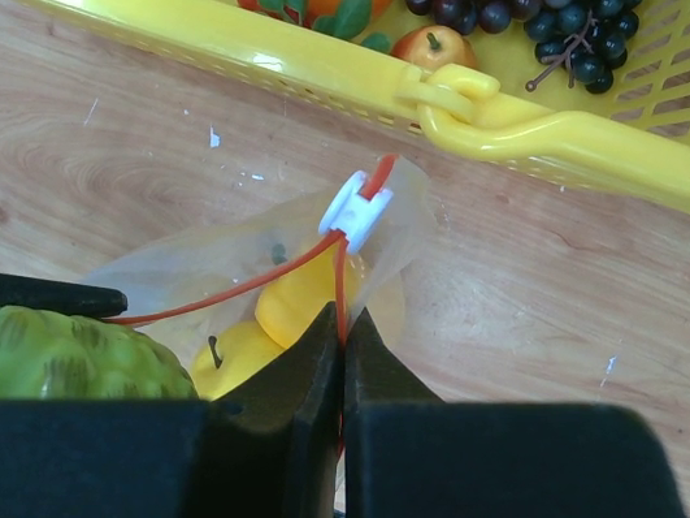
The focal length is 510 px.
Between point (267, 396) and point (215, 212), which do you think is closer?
point (267, 396)

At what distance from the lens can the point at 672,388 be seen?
0.357 m

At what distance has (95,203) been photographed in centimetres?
37.9

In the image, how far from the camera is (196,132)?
1.211ft

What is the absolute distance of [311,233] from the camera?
14.31 inches

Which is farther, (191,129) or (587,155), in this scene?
(191,129)

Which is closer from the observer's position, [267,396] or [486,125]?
[267,396]

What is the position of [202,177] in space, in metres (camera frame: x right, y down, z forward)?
(-0.104, -0.059, 0.371)

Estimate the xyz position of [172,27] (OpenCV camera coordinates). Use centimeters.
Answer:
(-4.5, -6.1, 13.3)

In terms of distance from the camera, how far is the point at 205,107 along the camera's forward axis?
1.205 ft

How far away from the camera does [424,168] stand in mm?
359

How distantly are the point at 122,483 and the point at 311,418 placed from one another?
41mm

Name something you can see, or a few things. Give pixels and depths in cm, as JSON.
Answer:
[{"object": "small red apple", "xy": [434, 47], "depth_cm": 26.7}]

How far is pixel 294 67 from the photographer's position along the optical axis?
0.430 feet

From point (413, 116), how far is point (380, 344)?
5.9 centimetres

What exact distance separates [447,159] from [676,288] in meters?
0.190

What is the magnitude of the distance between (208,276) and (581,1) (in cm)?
30.7

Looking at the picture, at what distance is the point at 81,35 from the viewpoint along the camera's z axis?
370 mm
